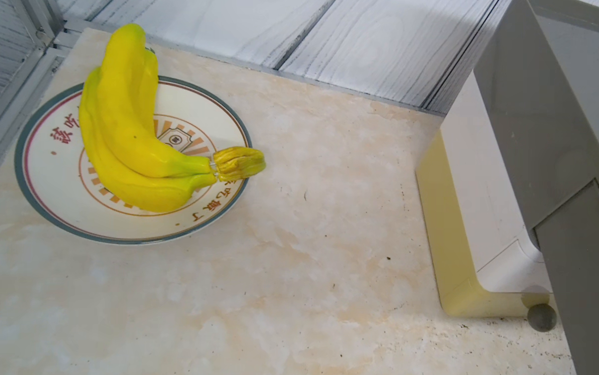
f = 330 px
the spot at [417, 102] or the spot at [556, 189] in front:
The spot at [556, 189]
dist the spot at [114, 292] to the spot at [395, 291]:
10 in
farther of the spot at [367, 20] and the spot at [69, 108]:
The spot at [367, 20]
greater camera distance (the spot at [492, 173], the spot at [395, 291]):
The spot at [395, 291]
